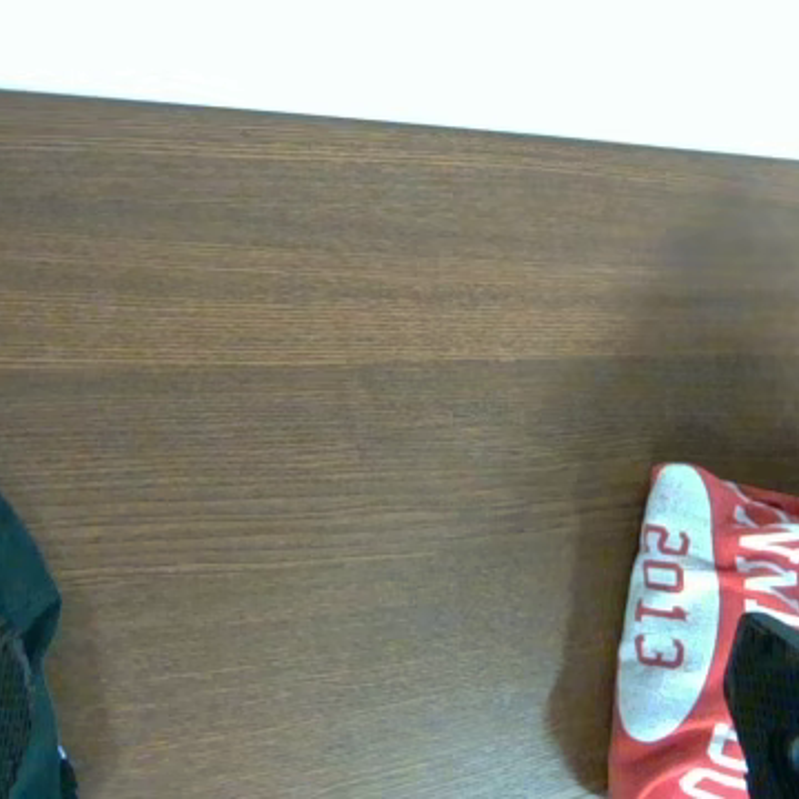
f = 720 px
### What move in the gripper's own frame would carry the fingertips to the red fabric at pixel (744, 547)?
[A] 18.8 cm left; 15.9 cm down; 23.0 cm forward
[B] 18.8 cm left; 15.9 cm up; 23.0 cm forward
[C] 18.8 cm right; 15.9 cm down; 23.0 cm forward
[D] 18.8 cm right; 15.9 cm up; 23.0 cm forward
[C]

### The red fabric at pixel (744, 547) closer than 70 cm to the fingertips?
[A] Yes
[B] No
[A]

